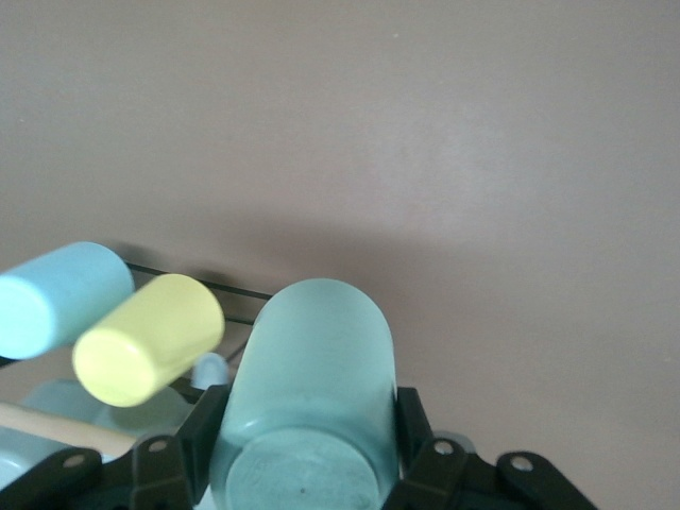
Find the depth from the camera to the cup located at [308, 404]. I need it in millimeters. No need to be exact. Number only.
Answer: 120
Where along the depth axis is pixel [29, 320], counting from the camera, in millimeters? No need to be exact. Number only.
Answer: 265
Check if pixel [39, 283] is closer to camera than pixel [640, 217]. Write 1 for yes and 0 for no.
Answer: 1
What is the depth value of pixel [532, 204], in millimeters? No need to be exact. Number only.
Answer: 367
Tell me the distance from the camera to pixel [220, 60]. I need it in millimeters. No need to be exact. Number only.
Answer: 380
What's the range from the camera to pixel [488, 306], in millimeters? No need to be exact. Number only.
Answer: 386
